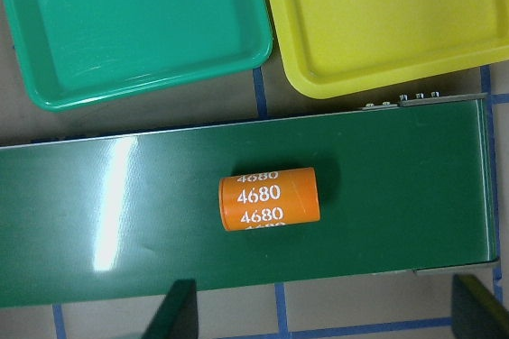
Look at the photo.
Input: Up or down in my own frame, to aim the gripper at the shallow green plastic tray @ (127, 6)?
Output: up
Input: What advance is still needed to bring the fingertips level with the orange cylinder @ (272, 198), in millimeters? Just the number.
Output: 184
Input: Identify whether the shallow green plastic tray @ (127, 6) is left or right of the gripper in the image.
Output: left
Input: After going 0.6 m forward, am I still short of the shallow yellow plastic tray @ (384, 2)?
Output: no
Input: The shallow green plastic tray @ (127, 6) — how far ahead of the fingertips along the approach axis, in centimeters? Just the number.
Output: 29.1
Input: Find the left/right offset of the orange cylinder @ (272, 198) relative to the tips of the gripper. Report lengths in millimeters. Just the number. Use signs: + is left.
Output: 28
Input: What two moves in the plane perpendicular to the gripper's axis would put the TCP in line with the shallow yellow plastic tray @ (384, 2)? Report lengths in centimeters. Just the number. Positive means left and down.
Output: (-8.3, -16.4)
